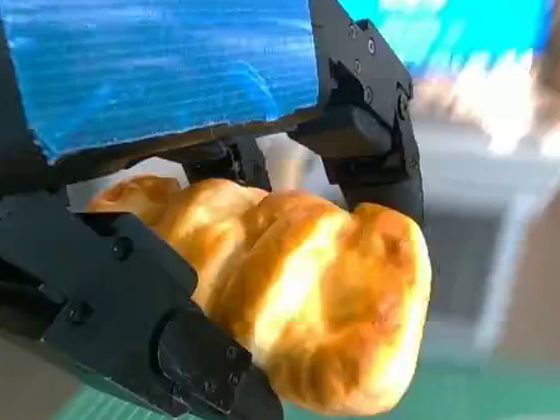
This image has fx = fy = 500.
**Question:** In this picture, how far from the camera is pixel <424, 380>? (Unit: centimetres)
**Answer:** 39.0

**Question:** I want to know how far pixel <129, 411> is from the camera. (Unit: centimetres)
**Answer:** 34.7

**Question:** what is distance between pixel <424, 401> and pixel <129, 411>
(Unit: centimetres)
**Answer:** 21.2

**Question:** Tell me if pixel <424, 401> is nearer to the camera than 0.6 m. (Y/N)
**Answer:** Y

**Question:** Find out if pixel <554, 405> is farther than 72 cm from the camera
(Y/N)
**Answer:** N

